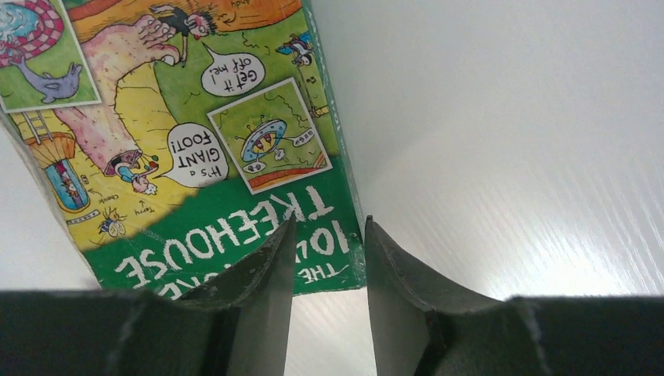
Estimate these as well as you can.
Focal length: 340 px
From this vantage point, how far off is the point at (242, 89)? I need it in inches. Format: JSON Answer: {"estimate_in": 5.2}
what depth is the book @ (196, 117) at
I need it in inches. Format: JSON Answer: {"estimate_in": 5.3}
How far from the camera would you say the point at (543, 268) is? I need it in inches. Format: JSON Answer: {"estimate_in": 6.3}
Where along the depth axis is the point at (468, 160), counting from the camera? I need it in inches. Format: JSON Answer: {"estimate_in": 6.0}
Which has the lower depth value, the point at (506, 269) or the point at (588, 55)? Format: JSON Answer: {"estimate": "point at (588, 55)"}
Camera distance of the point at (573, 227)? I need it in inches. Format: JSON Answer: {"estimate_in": 5.9}
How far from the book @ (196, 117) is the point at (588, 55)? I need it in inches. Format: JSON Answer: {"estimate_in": 6.1}
